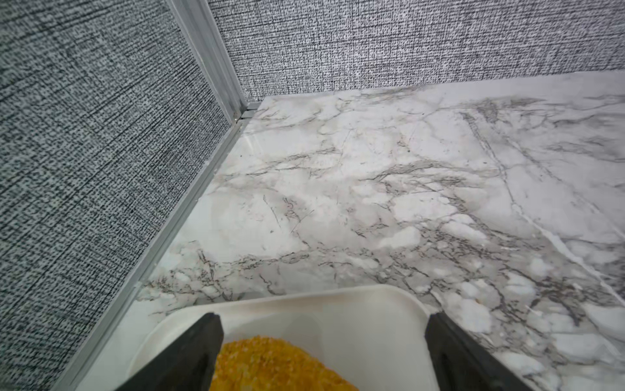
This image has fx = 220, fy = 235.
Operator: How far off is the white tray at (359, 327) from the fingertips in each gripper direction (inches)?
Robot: 1.1 to the right; 2.3 down; 1.5 forward
